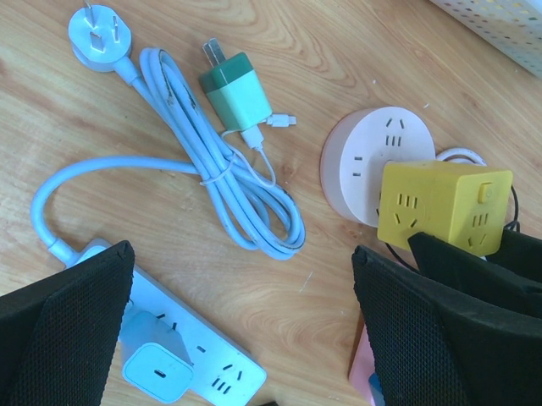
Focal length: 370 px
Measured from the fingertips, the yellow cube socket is 15 cm away.
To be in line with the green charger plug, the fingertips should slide 1 cm to the left.
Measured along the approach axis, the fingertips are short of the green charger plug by 13 cm.
